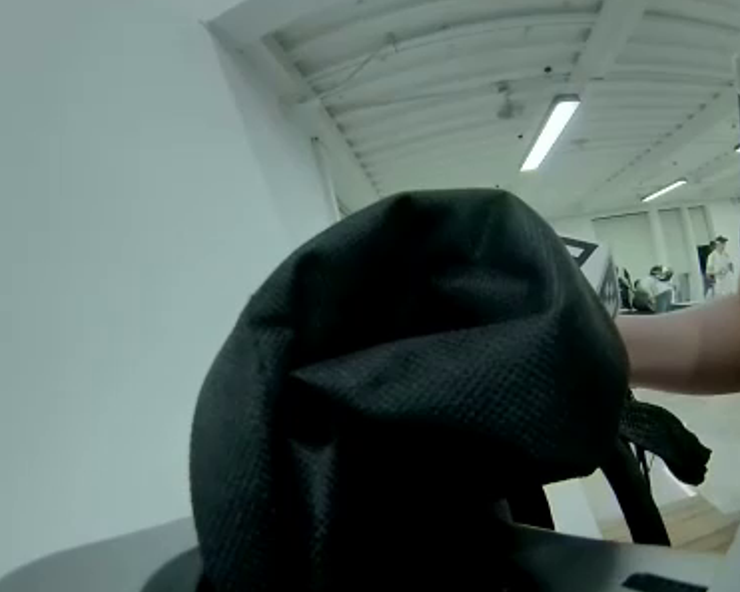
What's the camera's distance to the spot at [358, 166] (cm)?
283.8 centimetres
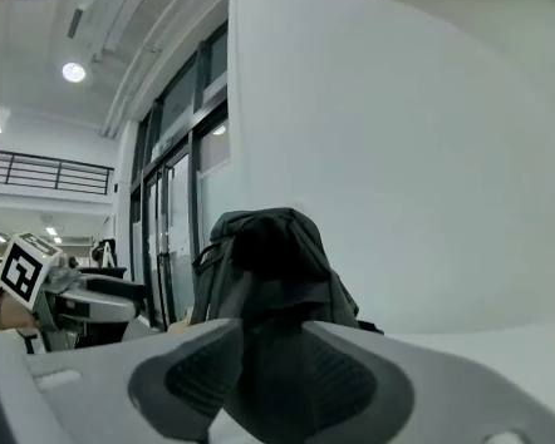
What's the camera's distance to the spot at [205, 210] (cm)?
188.1 centimetres
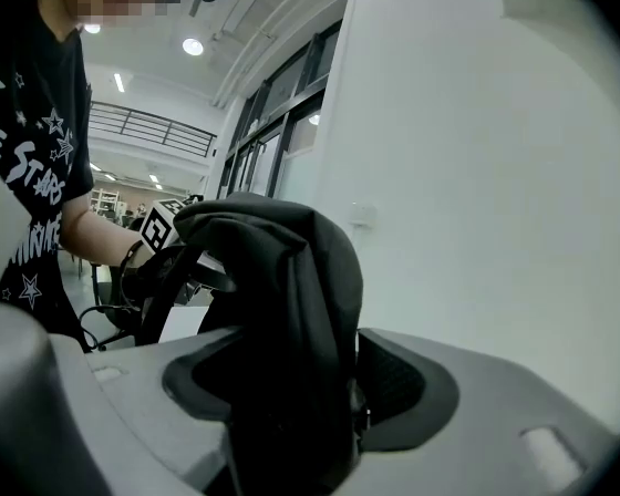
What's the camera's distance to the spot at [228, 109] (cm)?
381.8 centimetres
